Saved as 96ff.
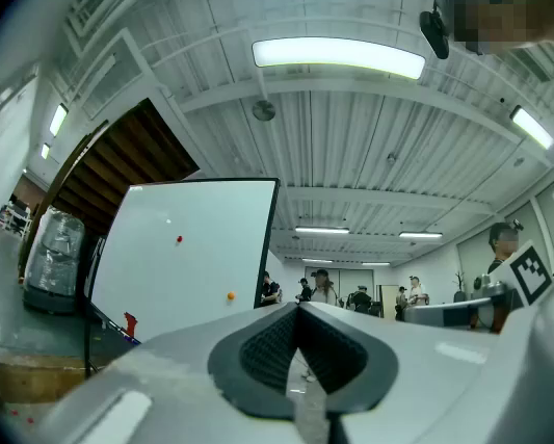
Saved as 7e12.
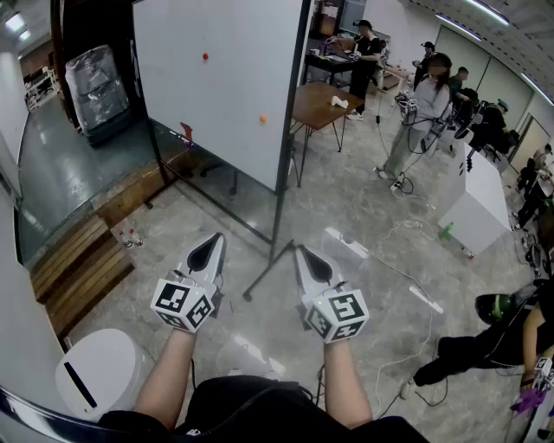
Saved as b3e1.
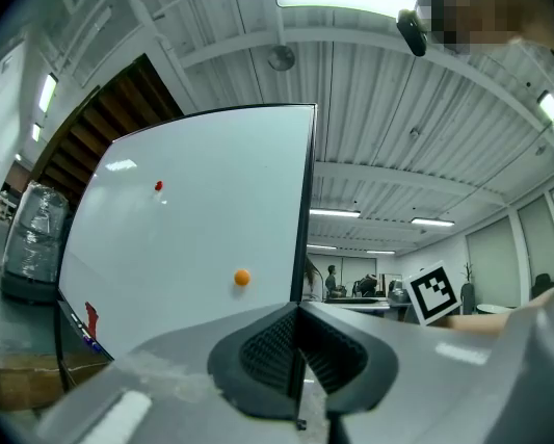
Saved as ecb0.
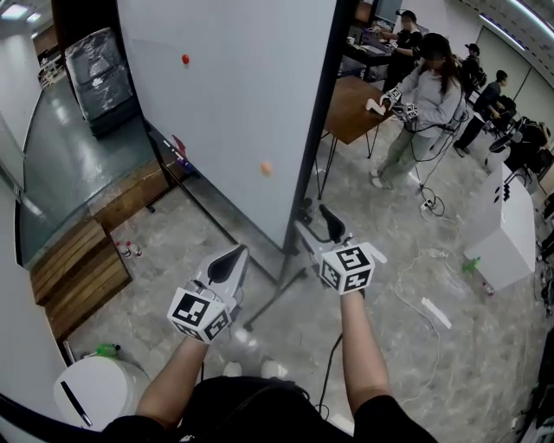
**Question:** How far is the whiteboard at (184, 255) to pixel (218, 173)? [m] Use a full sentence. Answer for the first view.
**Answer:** The whiteboard at (184, 255) and pixel (218, 173) sit about 1.94 m from each other.

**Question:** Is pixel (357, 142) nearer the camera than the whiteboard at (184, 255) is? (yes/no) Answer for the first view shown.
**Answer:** no

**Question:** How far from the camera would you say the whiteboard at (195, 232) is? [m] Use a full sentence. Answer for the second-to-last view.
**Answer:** Looking through the camera, the whiteboard at (195, 232) is about 0.32 m away.

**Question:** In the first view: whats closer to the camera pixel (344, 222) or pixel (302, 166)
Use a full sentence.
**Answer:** Between pixel (344, 222) and pixel (302, 166), the one that comes first in depth is pixel (302, 166).

